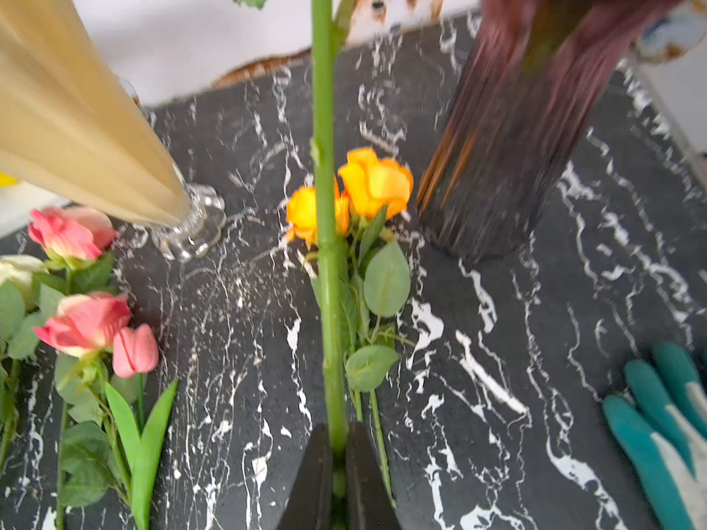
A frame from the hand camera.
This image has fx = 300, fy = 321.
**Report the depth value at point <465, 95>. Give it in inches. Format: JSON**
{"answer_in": 6.8}

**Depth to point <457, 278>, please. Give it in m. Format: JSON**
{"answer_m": 0.284}

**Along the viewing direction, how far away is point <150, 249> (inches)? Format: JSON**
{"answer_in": 13.8}

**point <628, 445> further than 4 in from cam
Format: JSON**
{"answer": true}

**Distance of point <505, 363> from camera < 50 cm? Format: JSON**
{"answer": true}

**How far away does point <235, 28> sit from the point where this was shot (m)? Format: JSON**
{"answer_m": 0.397}

